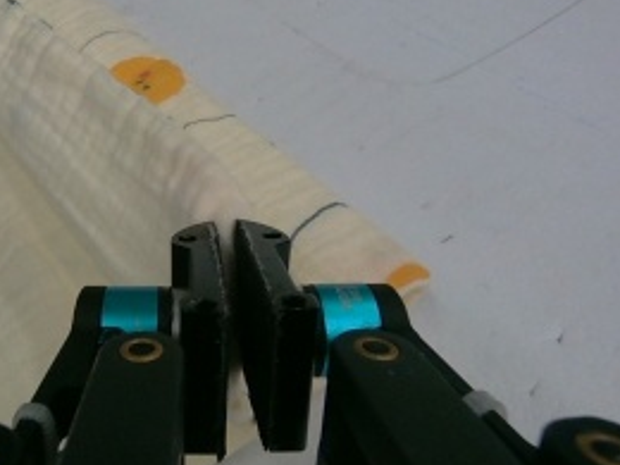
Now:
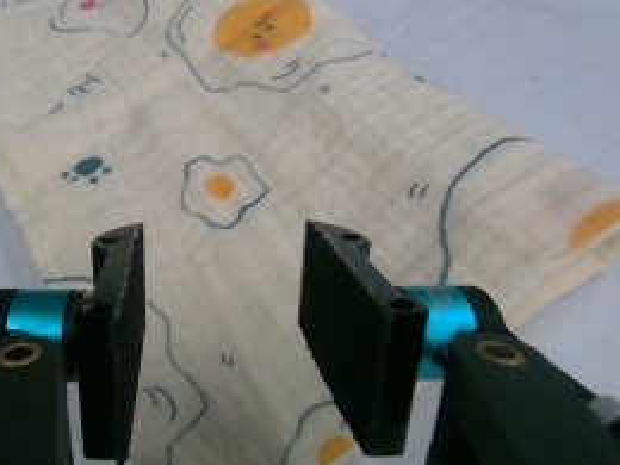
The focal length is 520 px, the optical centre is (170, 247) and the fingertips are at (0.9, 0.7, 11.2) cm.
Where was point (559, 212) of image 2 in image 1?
[374, 266]
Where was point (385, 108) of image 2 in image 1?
[244, 164]
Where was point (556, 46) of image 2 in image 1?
[385, 110]
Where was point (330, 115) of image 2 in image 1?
[199, 165]
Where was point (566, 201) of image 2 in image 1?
[380, 258]
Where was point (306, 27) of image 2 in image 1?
[179, 88]
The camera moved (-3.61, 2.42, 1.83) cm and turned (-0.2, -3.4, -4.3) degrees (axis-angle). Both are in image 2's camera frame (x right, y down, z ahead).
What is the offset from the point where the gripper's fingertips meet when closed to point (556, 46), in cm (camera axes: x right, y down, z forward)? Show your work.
In image 1: (385, 110)
Lens distortion: small
With the camera's turn undone = (385, 110) rotated by (0.2, 3.4, 4.3) degrees = (432, 122)
Disparity in x = 432 − 556 = -124 px
Pixels from centre = 432 − 170 = 262 px
Depth = (focal length × move right − pixels from centre × move ahead) ÷ disparity = (520 × (-3.61) − 262 × 1.83) ÷ (-124) = (-1877.2 − 479.46) ÷ (-124) = -2356.66 ÷ (-124) = 19.0 cm
Right of the camera ≈ 14.3 cm
Down from the camera ≈ -7.4 cm
From the fingertips = (right, down, depth) − fingertips = (14.3, -7.4, 19.0) − (0.9, 0.7, 11.2) = (13.4, -8.1, 7.8) cm
Between the fingers? no
